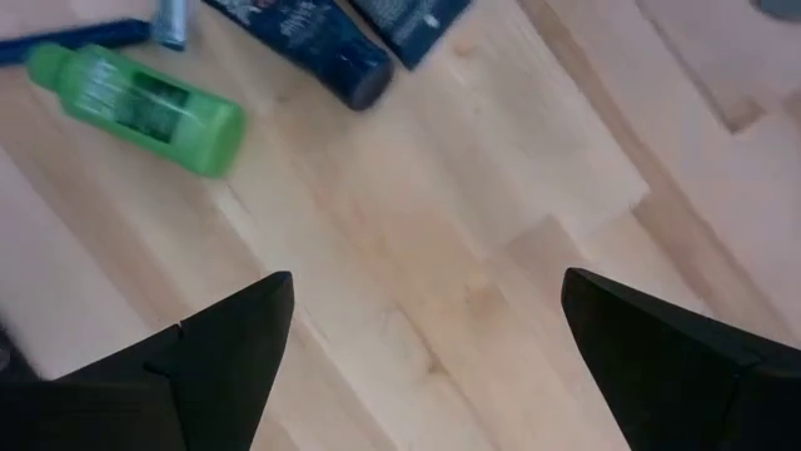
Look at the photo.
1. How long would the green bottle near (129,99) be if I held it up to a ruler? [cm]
10.1
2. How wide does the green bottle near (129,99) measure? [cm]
3.4
